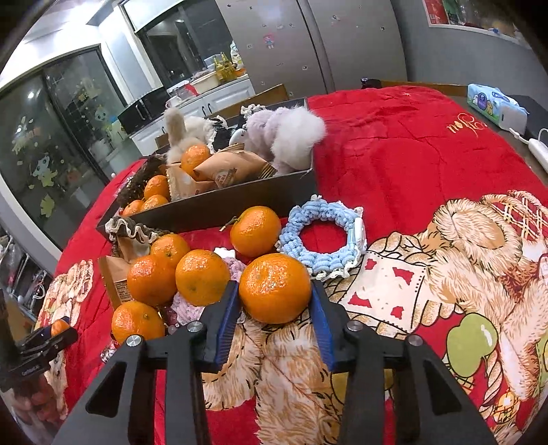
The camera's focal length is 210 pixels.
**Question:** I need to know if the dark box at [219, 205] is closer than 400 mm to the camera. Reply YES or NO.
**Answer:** YES

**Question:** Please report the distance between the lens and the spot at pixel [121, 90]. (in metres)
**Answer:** 1.418 m

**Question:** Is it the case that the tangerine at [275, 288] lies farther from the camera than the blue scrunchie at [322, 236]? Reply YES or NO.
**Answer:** NO

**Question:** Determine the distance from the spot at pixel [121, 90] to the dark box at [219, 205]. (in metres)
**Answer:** 2.505 m

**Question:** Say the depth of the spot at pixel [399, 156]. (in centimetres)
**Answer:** 17.9 cm

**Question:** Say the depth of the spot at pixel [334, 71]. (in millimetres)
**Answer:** 851 mm

